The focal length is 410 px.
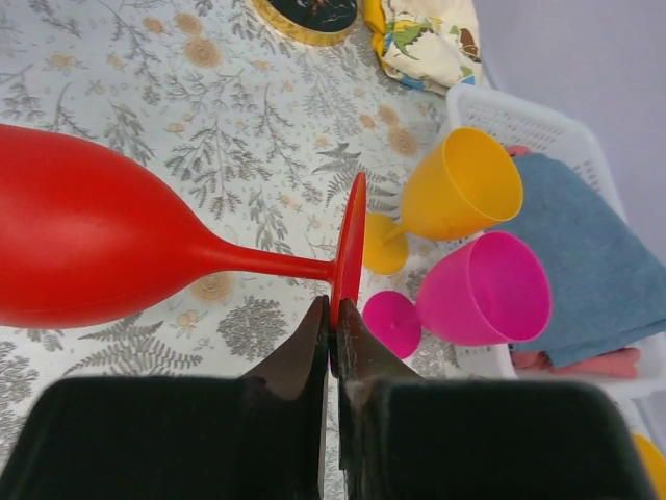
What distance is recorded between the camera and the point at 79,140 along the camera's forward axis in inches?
6.21

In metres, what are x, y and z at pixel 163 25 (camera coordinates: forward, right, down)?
(0.441, -0.189, -0.251)

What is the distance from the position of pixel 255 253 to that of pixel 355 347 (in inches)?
2.79

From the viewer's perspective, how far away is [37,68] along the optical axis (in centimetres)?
36.8

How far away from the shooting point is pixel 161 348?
33.6cm

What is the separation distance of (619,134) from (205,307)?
580 mm

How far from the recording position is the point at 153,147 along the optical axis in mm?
390

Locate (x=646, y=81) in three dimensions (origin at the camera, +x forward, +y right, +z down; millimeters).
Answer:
(517, 398, -222)

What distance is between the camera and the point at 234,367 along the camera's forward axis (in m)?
0.356

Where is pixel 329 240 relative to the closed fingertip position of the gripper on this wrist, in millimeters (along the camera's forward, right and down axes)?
(291, -7, -34)

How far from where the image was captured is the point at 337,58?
21.21 inches

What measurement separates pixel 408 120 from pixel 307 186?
0.202 metres

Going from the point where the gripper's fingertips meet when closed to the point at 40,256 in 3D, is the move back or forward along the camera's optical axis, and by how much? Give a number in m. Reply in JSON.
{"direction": "back", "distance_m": 0.019}

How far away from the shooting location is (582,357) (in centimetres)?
41.9

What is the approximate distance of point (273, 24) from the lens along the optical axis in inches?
19.98

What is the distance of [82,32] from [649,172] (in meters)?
0.687

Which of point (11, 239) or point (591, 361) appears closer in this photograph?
point (11, 239)

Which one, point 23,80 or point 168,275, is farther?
point 23,80

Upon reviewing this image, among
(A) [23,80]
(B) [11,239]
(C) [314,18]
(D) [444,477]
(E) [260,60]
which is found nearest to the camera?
(D) [444,477]

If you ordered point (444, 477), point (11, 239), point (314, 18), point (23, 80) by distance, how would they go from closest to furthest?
point (444, 477), point (11, 239), point (23, 80), point (314, 18)

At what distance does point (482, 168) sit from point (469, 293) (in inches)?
5.43

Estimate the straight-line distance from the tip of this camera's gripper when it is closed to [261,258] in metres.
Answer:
0.032

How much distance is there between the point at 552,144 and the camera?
55.6 cm

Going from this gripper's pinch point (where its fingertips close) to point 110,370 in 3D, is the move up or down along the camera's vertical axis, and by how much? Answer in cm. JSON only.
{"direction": "down", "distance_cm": 7.2}

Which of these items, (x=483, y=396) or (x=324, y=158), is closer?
(x=483, y=396)

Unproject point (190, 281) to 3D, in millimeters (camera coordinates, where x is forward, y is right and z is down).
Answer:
(157, -56, 10)

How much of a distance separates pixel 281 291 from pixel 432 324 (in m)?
0.149
